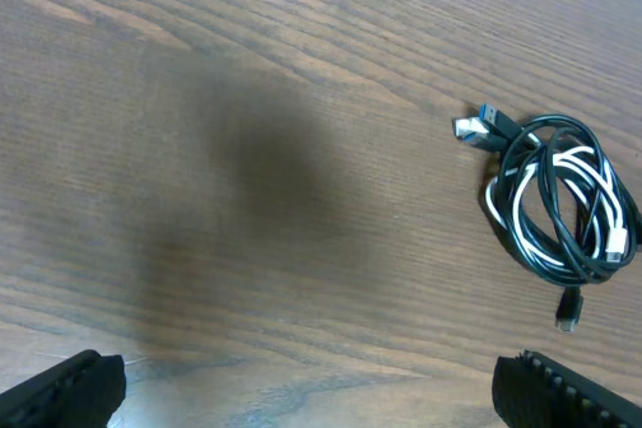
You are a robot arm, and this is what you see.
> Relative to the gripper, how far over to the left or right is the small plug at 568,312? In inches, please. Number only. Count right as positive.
+6.9
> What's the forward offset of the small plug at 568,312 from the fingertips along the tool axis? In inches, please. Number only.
6.2
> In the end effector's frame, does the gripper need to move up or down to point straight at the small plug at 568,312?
down
